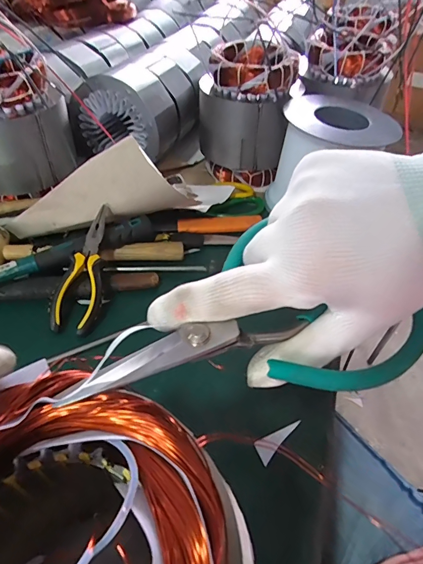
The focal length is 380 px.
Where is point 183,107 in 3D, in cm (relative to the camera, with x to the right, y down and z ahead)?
(-5.2, -32.3, 71.2)

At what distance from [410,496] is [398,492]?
1.6 centimetres

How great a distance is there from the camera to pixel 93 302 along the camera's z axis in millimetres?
418

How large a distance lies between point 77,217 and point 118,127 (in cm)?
19.2

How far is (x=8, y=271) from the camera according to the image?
1.419 ft

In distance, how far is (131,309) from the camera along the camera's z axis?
1.517ft

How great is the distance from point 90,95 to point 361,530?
0.686 m

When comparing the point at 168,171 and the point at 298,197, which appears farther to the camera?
the point at 168,171

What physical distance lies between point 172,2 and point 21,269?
3.052 feet

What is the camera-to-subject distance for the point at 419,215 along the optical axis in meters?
0.190

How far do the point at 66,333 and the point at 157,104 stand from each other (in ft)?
1.292

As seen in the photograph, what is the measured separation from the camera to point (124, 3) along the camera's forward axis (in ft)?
2.832

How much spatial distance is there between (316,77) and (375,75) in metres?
0.095

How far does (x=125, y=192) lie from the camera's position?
461 mm

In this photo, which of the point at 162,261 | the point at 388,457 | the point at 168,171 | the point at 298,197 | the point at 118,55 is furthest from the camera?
the point at 388,457

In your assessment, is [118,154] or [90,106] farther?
[90,106]

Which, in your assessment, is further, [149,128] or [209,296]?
[149,128]

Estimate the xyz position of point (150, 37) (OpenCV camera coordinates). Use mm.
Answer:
(-139, -554, 870)

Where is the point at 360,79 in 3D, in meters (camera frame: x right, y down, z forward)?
(0.242, -0.329, 0.624)

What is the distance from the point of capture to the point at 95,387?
16.8cm

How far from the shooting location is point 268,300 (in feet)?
0.543

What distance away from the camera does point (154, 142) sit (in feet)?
1.940

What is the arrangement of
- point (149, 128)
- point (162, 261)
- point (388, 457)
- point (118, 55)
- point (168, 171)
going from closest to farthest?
1. point (162, 261)
2. point (149, 128)
3. point (168, 171)
4. point (118, 55)
5. point (388, 457)
